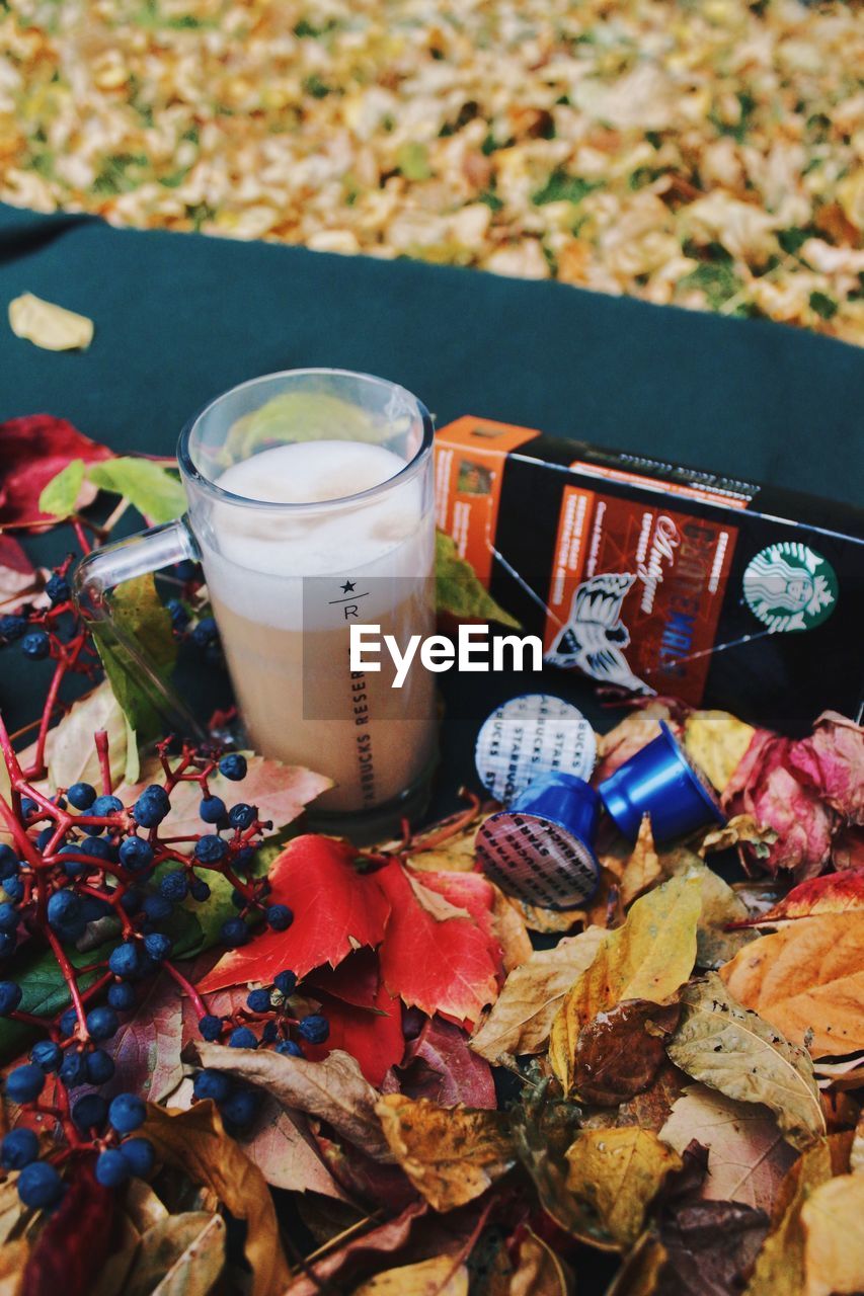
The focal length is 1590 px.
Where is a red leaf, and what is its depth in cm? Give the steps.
Position in the image: (315, 911)
Endpoints: (206, 991), (359, 873)
Span in pixels = sqrt((359 - 206)^2 + (991 - 873)^2) = 193 px
Physical span: about 4.9 cm
Depth = focal length * physical span / span in pixels = 1590 * 4.9 / 193 = 40.4 cm
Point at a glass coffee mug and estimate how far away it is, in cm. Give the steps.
Position in the image: (306, 575)
Endpoints: (276, 374), (345, 820)
Span in pixels = sqrt((345 - 276)^2 + (820 - 374)^2) = 451 px
Physical span: about 12.4 cm
Depth = focal length * physical span / span in pixels = 1590 * 12.4 / 451 = 43.7 cm
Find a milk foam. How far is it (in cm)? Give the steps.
Position in the image: (313, 535)
Endpoints: (204, 560), (419, 495)
Span in pixels = sqrt((419 - 204)^2 + (560 - 495)^2) = 225 px
Physical span: about 5.9 cm
Depth = focal length * physical span / span in pixels = 1590 * 5.9 / 225 = 41.7 cm
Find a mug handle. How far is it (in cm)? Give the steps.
Position in the image: (111, 629)
Endpoints: (123, 541), (166, 732)
Span in pixels = sqrt((166 - 123)^2 + (732 - 541)^2) = 196 px
Physical span: about 5.3 cm
Depth = focal length * physical span / span in pixels = 1590 * 5.3 / 196 = 43.0 cm
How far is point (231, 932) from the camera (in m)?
0.400
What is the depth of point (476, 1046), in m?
0.394
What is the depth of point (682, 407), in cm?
58.3
